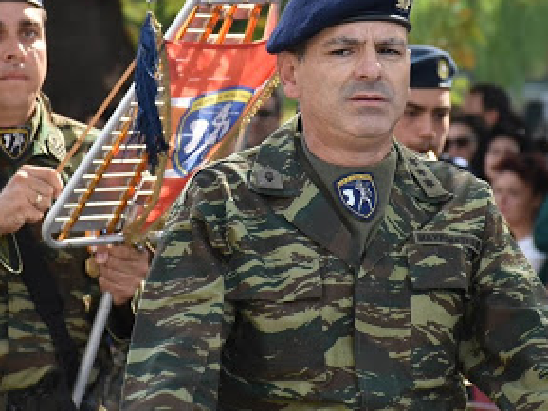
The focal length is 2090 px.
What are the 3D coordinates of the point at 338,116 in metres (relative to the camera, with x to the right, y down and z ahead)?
(0.13, -0.18, 4.21)

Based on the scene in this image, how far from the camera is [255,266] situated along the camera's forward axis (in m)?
4.14

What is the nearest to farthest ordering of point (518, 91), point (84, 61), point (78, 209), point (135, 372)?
point (135, 372) < point (78, 209) < point (84, 61) < point (518, 91)

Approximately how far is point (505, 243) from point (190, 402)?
0.79 meters

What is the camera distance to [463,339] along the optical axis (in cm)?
430

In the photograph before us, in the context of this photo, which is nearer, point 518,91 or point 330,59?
point 330,59

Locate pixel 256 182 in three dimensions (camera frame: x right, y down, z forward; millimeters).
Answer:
(-34, -46, 4200)

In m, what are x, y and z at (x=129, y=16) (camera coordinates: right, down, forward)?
(-1.42, -1.87, 20.59)

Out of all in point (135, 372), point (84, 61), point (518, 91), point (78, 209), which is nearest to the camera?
point (135, 372)

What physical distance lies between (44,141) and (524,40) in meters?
34.2

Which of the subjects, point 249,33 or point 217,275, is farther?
point 249,33

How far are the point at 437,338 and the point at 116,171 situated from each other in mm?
1253

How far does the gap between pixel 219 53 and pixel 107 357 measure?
39.5 inches

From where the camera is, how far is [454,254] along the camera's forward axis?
4.21 m

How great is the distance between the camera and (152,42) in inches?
193

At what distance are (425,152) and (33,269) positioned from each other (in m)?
1.93

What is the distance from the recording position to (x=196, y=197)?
4.16 metres

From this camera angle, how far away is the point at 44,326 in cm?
564

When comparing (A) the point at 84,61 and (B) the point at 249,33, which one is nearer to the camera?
(B) the point at 249,33

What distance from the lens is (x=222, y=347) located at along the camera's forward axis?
13.6 ft

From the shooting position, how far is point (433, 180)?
4.35m

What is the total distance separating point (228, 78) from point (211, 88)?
0.06 m

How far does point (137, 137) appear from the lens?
5.16 m
